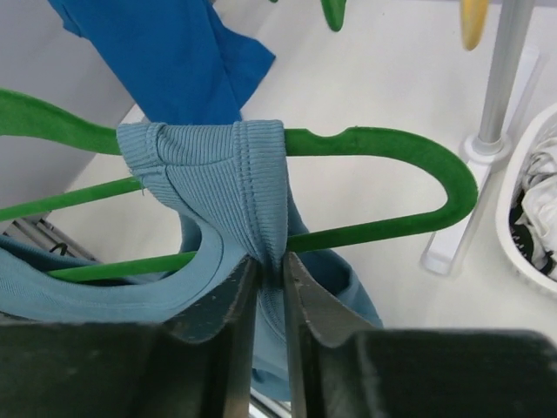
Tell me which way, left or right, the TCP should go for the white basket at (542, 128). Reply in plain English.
Relative to the gripper, the white basket at (542, 128) is on the right.
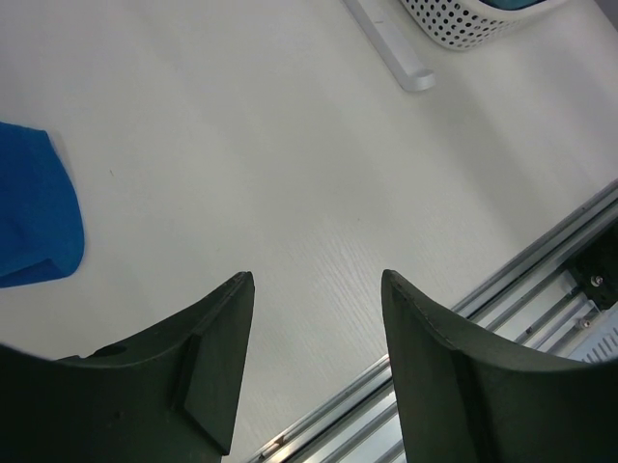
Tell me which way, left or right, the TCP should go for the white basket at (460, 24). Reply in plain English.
Relative to the gripper, the white basket at (460, 24) is on the right.
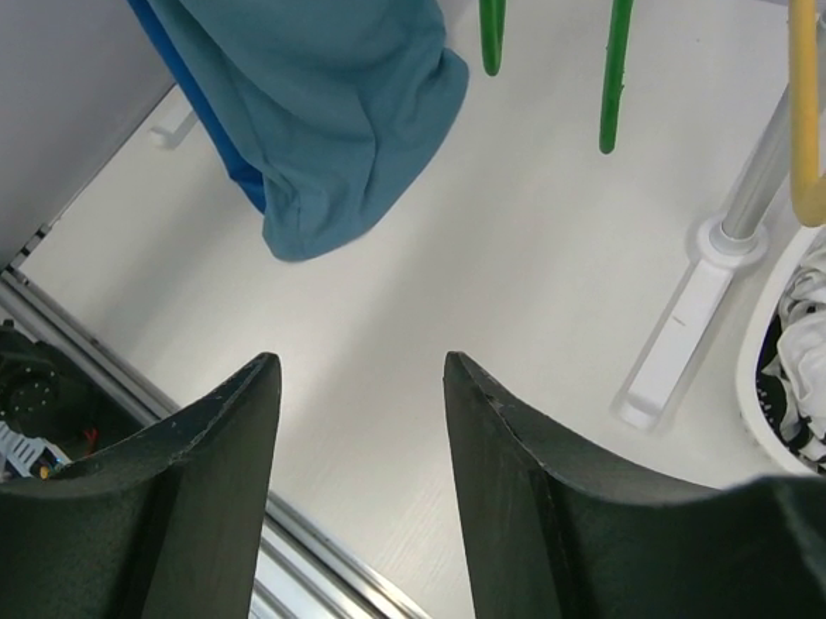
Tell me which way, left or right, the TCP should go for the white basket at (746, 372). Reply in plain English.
Relative to the gripper, the white basket at (746, 372) is on the right.
